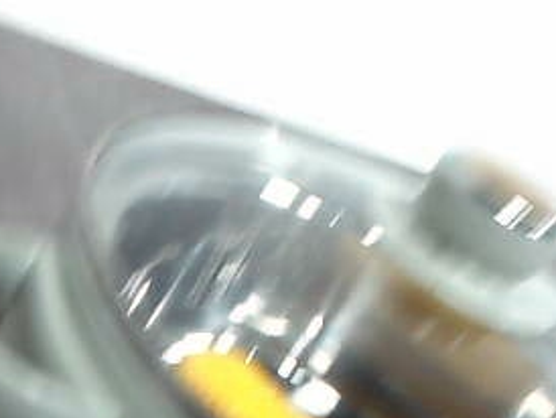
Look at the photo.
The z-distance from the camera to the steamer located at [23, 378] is 217 mm.
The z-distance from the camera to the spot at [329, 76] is 915 mm.
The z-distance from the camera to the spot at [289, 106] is 916 mm.
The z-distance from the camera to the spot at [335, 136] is 958 mm.
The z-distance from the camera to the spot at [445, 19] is 927 mm.
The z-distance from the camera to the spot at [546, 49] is 989 mm.
